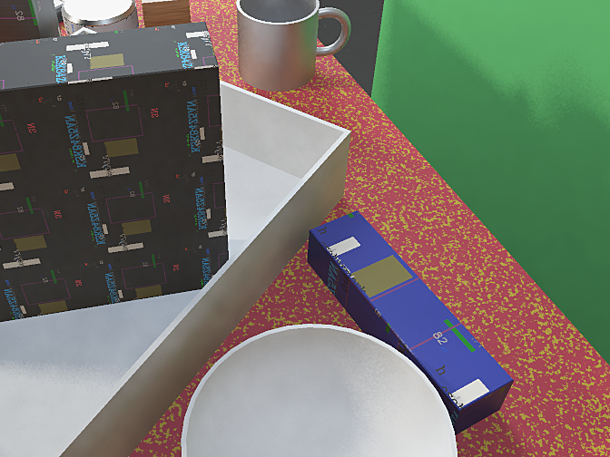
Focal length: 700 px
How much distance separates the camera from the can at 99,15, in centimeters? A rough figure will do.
78cm
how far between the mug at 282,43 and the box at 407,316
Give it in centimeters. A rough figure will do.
34cm
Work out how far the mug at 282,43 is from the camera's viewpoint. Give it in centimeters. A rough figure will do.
71cm
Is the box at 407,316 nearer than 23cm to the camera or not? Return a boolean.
False
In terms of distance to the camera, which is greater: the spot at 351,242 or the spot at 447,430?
The spot at 351,242
